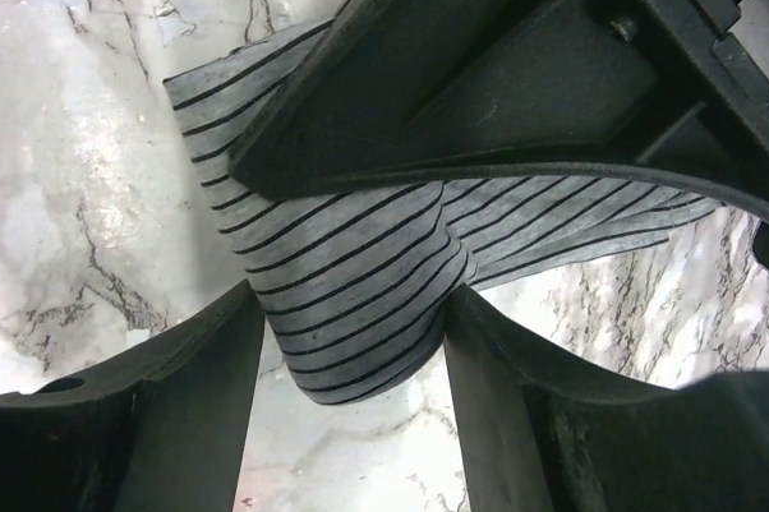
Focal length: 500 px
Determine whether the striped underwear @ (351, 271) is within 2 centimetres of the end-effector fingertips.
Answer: No.
